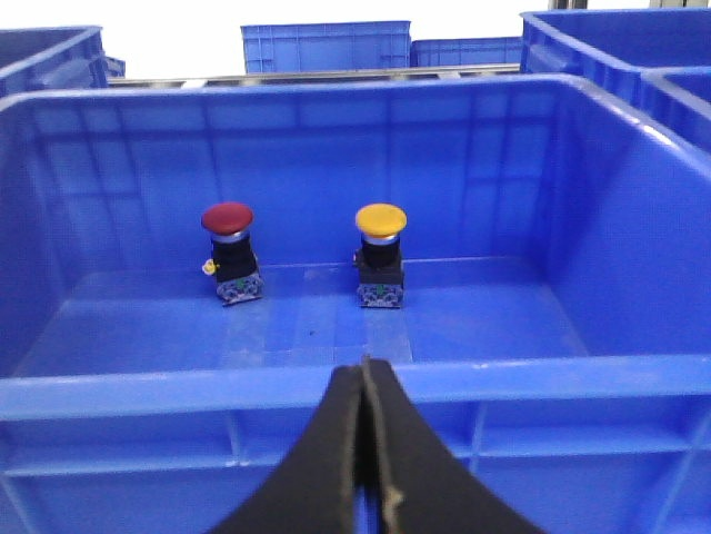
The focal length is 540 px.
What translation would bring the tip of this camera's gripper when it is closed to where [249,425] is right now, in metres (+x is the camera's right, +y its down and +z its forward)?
(-0.033, 0.018, 0.044)

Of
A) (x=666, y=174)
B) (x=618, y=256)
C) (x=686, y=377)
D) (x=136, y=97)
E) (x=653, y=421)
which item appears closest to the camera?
(x=686, y=377)

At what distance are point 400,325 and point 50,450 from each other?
9.79 inches

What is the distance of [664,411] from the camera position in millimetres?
166

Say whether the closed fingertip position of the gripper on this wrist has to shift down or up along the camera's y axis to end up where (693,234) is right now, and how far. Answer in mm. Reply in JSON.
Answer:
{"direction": "up", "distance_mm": 41}

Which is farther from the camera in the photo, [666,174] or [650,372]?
[666,174]

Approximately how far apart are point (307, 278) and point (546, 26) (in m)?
0.376

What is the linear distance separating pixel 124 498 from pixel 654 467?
177mm

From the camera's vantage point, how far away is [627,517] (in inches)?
7.88

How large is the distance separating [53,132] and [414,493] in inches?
15.97

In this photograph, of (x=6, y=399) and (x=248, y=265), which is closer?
(x=6, y=399)

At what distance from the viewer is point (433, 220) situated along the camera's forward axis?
429 mm

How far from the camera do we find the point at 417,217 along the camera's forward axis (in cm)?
42.7

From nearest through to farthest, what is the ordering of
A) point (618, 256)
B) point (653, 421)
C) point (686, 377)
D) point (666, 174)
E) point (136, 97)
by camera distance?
point (686, 377), point (653, 421), point (666, 174), point (618, 256), point (136, 97)

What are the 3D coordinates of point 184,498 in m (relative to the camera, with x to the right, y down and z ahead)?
(-0.058, 0.081, 0.182)

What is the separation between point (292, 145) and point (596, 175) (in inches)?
8.07

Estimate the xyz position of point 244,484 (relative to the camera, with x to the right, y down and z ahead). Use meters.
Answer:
(-0.038, 0.074, 0.178)

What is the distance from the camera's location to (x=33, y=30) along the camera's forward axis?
1.975 feet

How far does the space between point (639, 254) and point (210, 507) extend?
24.5 centimetres

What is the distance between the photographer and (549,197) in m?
0.411

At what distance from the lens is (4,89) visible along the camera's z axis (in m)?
0.429

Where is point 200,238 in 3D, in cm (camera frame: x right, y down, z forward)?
(-12.6, -1.3, 43.1)

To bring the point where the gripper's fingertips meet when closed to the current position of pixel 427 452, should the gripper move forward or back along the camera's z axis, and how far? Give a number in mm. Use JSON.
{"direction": "back", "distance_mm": 38}

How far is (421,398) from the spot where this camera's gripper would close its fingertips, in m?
0.033

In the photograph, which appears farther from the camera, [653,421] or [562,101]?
[562,101]

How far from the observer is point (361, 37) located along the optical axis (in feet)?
3.307

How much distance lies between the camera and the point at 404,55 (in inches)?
40.26
